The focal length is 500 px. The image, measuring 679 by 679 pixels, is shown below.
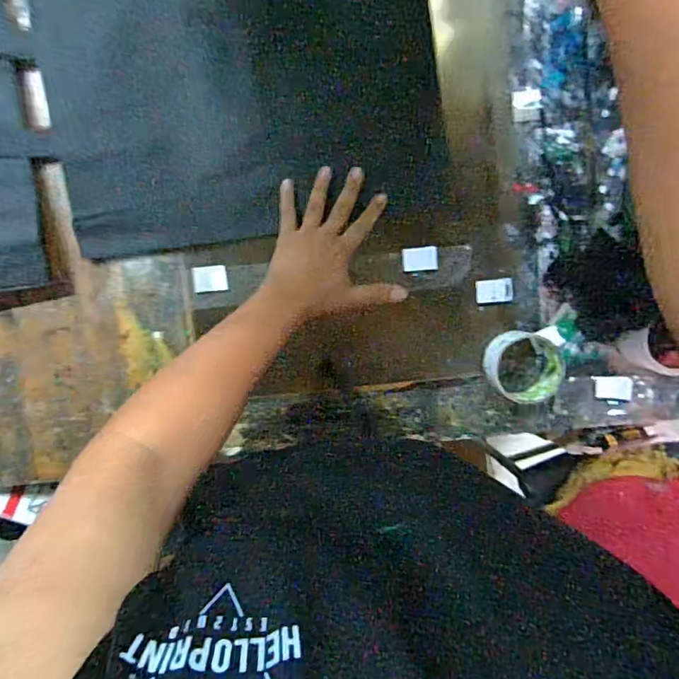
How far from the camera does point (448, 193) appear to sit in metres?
0.610

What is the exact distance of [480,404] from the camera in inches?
25.17

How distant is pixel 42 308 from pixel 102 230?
124 millimetres

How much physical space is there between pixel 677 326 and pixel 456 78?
0.450 m

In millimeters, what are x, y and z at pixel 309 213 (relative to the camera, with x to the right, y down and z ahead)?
(-35, -149, 587)

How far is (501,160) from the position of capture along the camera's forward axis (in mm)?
605

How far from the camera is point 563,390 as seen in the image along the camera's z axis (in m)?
0.643

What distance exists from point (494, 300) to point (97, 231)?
0.490 meters

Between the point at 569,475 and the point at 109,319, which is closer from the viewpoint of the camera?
the point at 109,319

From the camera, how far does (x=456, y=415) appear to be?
0.640 meters

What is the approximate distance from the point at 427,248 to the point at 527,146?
0.170m

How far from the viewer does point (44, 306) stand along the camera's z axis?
2.018 ft

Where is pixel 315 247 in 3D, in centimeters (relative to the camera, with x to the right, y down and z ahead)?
(-2.8, -10.5, 57.2)

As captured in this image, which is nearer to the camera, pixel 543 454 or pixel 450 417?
pixel 450 417

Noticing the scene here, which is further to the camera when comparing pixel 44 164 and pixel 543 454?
pixel 543 454

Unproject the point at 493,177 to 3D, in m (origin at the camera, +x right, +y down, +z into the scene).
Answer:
(0.187, -0.197, 0.608)

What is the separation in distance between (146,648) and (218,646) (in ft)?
0.097

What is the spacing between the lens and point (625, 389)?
637mm

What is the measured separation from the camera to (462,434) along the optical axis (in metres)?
0.643

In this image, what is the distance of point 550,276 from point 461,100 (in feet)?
0.779

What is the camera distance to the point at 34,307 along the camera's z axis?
615 millimetres
